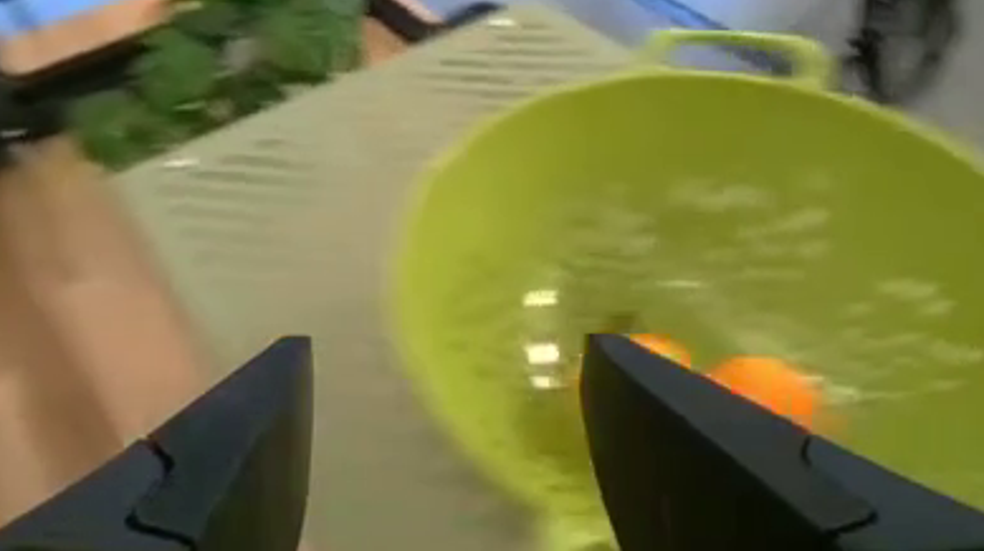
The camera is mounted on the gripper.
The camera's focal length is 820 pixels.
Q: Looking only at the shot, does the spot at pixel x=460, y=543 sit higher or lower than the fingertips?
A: Lower.
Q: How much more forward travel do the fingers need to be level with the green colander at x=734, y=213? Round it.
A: 0.13 m forward.
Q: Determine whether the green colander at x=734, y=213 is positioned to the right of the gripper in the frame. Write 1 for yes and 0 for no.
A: 1
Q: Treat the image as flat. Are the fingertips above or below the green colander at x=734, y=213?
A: Below.
